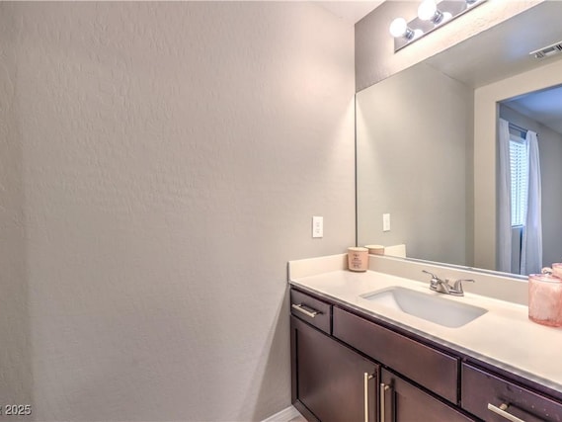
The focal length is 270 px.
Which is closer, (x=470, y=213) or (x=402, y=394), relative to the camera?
(x=402, y=394)

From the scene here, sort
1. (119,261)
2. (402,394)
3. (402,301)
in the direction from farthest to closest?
1. (402,301)
2. (119,261)
3. (402,394)

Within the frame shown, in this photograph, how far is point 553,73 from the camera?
1.02m

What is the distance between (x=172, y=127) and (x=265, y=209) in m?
0.59

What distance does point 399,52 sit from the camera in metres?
1.55

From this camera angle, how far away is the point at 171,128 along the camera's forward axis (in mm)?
1215

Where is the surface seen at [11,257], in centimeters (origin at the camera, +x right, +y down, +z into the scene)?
(-92, 16, 95)

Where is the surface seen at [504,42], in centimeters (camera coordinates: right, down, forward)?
(99, -75, 114)

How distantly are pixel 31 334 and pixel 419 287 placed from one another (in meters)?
1.65

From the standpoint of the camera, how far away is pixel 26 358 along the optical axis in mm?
978

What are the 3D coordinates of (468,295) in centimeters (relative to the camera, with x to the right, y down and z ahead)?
(87, 39, 120)

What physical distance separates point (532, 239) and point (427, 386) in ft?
2.53

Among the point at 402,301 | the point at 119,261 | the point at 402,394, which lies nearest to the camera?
the point at 402,394

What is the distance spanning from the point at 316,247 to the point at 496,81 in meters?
1.22

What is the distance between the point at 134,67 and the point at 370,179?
4.72 feet

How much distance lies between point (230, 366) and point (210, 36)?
164 cm

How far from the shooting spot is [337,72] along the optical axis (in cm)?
174

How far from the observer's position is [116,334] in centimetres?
112

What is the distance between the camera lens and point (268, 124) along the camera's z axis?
1.47 meters

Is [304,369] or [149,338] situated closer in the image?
[149,338]

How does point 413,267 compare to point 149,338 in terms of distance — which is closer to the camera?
point 149,338

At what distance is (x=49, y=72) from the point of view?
1000 mm

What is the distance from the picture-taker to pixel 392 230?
5.55 ft
